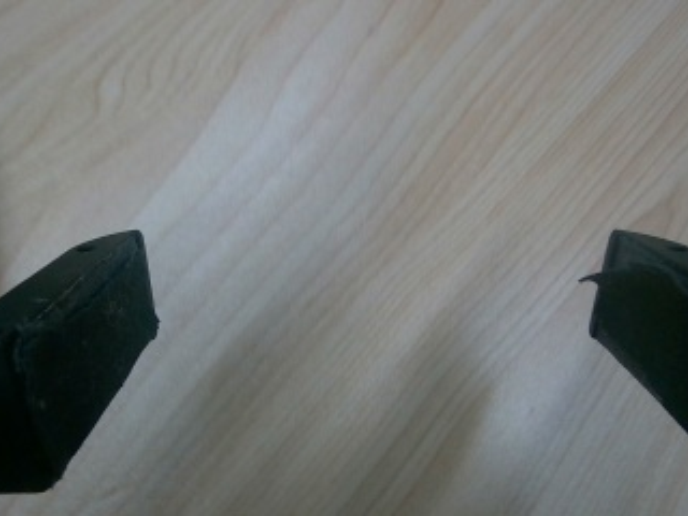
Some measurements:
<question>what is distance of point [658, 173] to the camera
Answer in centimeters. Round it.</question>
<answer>~15 centimeters.</answer>
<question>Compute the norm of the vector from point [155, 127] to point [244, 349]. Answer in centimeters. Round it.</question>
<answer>~8 centimeters.</answer>
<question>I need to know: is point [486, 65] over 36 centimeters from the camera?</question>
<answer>No.</answer>
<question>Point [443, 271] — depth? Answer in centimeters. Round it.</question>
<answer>~13 centimeters.</answer>
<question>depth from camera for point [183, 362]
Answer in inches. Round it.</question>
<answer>~5 inches.</answer>
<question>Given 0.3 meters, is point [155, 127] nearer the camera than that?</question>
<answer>Yes.</answer>
